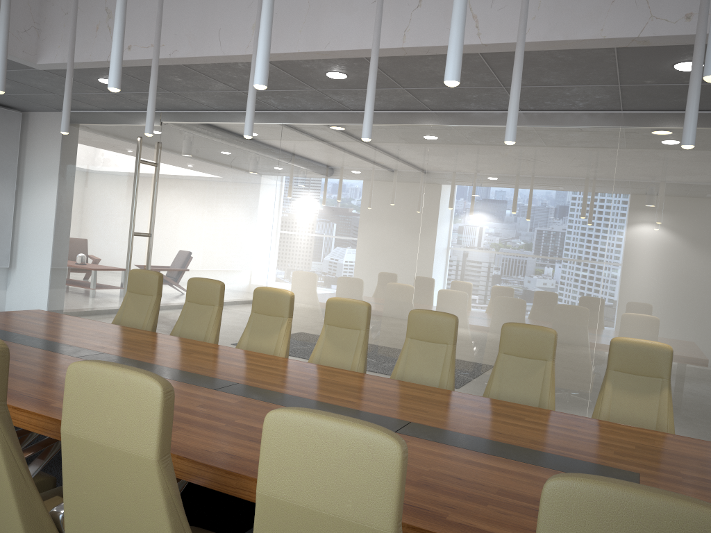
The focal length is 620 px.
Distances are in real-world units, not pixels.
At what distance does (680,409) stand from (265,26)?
528 centimetres

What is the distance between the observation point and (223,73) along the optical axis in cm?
632

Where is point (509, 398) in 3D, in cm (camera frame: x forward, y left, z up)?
(480, -120, -103)

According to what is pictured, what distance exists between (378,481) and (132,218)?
7845 mm

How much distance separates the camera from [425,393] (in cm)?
437

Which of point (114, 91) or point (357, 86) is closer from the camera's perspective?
point (114, 91)

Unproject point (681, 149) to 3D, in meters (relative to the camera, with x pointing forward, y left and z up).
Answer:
(5.99, -3.17, 1.14)

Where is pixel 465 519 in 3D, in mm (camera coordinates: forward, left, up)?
(2332, -417, -958)

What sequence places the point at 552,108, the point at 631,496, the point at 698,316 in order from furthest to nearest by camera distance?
the point at 552,108 > the point at 698,316 > the point at 631,496

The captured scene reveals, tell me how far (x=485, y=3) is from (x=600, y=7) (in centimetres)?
82

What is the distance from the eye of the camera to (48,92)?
8218 mm

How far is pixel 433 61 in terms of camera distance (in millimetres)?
5206

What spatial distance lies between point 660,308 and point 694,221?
900 mm

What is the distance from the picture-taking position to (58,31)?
653cm

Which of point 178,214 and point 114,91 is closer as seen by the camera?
point 114,91

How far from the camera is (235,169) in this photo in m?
8.18

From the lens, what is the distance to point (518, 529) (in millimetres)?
2293

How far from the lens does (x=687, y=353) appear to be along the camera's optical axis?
5939mm

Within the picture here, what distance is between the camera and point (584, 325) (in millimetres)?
6334

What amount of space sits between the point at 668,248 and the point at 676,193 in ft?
1.77

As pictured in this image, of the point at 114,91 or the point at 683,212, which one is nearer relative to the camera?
the point at 114,91

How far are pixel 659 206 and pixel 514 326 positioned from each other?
2.34 metres

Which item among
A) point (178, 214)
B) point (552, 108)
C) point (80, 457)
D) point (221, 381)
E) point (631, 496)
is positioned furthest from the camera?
point (178, 214)
